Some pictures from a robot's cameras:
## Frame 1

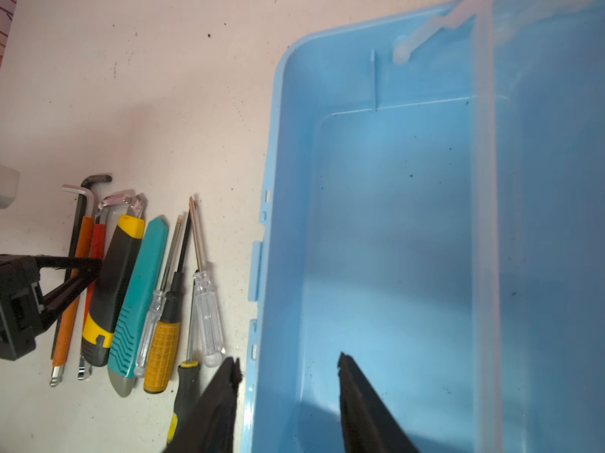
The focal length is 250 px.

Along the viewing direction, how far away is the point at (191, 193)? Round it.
about 25cm
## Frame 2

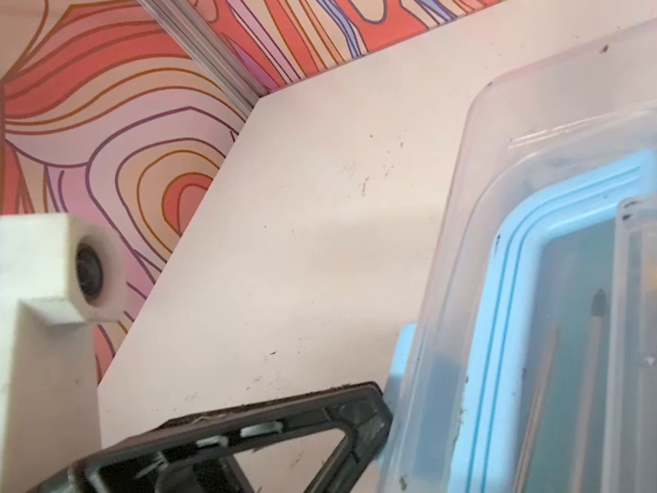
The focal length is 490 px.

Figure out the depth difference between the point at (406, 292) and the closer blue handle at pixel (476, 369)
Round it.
about 22cm
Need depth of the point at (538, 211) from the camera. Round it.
about 15cm
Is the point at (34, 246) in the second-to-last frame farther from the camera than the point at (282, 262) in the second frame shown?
no
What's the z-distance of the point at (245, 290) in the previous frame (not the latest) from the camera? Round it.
about 22cm
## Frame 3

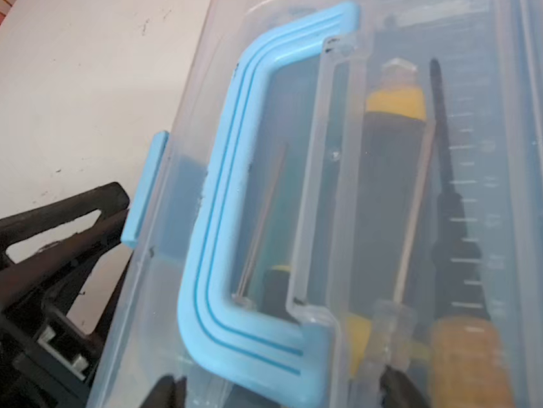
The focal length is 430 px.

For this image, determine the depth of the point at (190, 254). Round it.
about 15cm
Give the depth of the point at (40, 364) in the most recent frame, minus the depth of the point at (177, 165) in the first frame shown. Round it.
-9cm
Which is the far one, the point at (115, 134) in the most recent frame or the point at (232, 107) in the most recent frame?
the point at (115, 134) in the most recent frame
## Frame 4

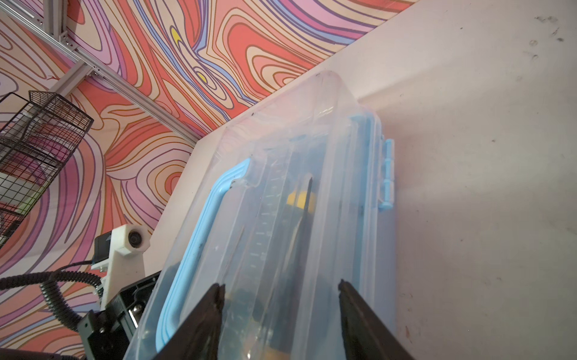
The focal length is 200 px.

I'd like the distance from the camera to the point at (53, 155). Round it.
about 51cm
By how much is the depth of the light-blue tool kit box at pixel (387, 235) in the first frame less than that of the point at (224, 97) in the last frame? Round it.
44cm
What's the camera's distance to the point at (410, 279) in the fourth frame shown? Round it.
about 16cm
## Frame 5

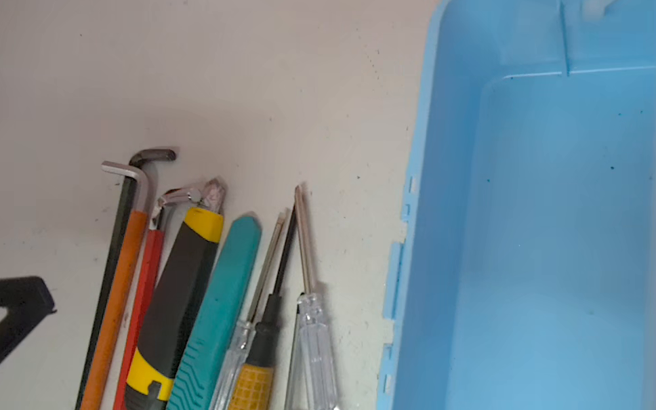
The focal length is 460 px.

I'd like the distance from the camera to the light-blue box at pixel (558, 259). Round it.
about 22cm
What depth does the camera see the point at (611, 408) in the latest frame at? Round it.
about 19cm
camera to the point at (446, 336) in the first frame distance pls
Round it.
about 17cm
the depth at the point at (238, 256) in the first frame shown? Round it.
about 23cm
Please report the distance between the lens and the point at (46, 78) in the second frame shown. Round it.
about 68cm
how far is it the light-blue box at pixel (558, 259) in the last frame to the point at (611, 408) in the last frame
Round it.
about 7cm
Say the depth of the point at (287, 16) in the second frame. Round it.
about 70cm
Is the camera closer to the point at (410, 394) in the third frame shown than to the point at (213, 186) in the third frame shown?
yes
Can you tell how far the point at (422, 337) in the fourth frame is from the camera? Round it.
about 14cm
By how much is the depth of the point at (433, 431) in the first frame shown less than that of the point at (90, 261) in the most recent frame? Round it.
26cm
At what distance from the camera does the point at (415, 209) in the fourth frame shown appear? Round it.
about 18cm
